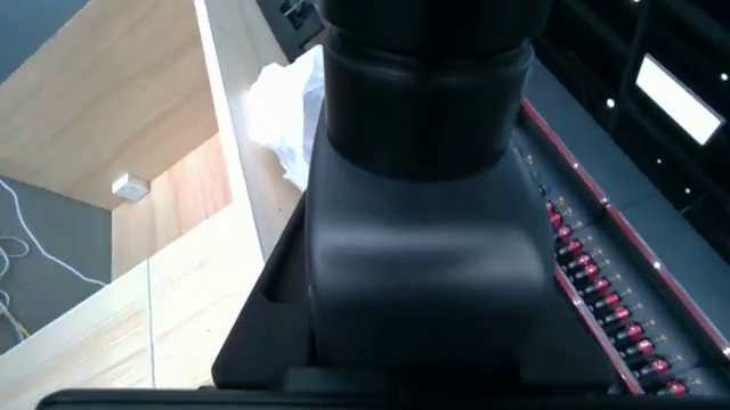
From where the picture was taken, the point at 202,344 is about 32.1 cm away.
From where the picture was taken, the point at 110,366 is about 37.9 cm away.
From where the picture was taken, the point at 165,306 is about 36.3 cm away.
